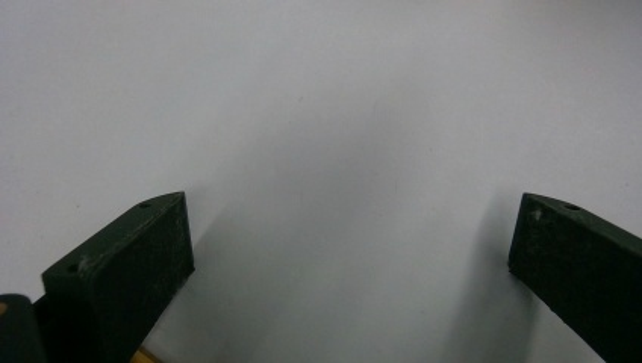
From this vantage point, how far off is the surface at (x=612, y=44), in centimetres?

13.0 cm

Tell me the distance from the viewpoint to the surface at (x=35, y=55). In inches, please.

5.0 in

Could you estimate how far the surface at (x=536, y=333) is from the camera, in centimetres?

9.0 cm

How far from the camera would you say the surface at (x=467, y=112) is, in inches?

4.6 in

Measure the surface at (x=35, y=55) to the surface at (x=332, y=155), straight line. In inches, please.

4.8 in

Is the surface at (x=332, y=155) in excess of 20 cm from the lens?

No

